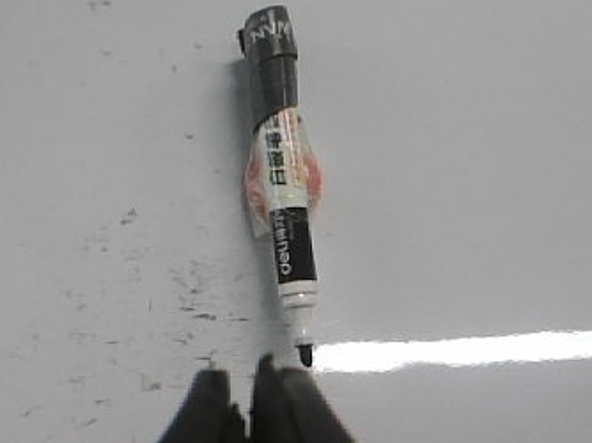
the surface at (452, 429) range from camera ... 32.9 centimeters.
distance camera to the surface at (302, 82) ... 35.8 centimeters.
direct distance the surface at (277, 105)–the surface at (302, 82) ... 3.5 centimeters.
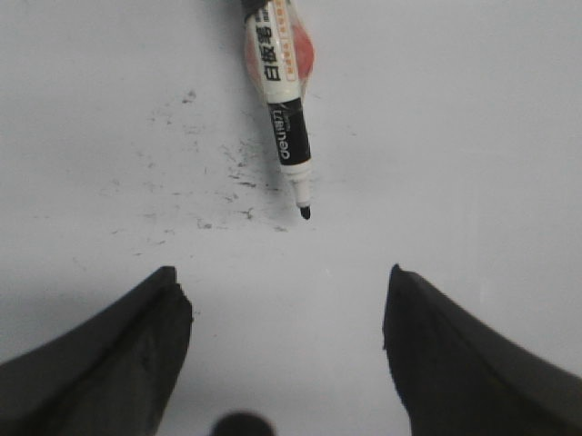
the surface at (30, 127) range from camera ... 21.4 centimeters.
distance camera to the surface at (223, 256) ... 24.3 centimeters.
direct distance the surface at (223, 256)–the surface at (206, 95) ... 8.7 centimeters.
